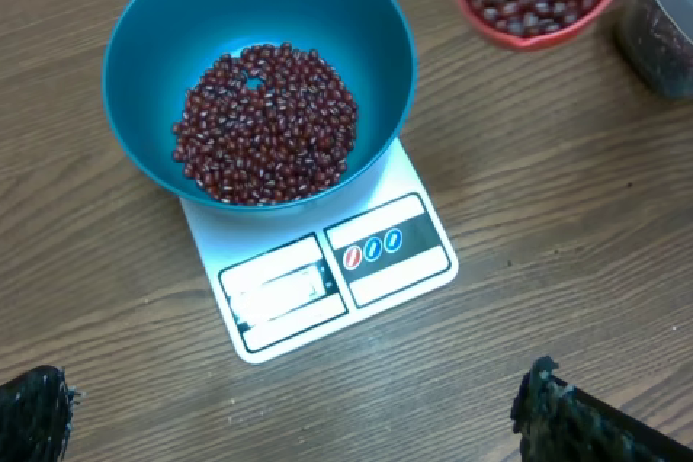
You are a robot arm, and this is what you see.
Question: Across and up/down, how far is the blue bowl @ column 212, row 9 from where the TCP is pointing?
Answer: Left: 5.5 cm / up: 6.5 cm

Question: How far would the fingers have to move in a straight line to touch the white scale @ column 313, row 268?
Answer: 20.7 cm

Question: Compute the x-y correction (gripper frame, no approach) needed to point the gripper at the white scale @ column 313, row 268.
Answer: Right: 0.9 cm / down: 8.3 cm

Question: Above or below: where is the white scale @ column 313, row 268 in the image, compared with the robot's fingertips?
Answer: Above

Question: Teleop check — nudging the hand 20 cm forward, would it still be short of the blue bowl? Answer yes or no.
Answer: Yes

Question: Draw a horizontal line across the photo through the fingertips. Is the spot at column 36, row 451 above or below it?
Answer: Below

